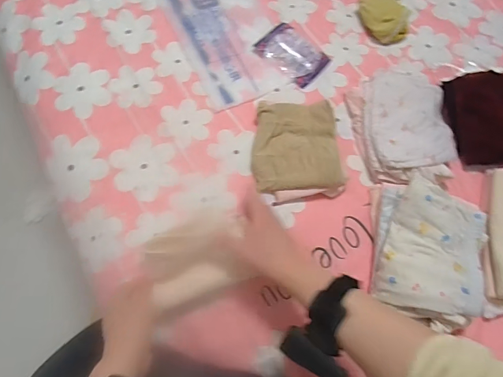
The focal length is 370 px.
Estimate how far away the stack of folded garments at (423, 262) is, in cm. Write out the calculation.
Opposite edges: (430, 178), (430, 325)
Physical span: about 19.0 cm
Span in pixels = 325 - 178 = 147 px
Distance = focal length * physical span / span in pixels = 370 * 19.0 / 147 = 47.8 cm
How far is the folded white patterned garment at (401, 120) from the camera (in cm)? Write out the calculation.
Opposite edges: (380, 71), (407, 182)
Physical span: about 17.4 cm
Span in pixels = sqrt((407 - 380)^2 + (182 - 71)^2) = 114 px
Distance = focal length * physical span / span in pixels = 370 * 17.4 / 114 = 56.5 cm
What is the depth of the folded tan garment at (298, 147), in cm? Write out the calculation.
Opposite edges: (250, 155), (340, 155)
Physical span: about 13.3 cm
Span in pixels = 340 - 250 = 90 px
Distance = focal length * physical span / span in pixels = 370 * 13.3 / 90 = 54.7 cm
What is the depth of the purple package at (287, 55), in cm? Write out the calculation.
Opposite edges: (265, 34), (318, 76)
Physical span: about 11.1 cm
Span in pixels = sqrt((318 - 265)^2 + (76 - 34)^2) = 68 px
Distance = focal length * physical span / span in pixels = 370 * 11.1 / 68 = 60.4 cm
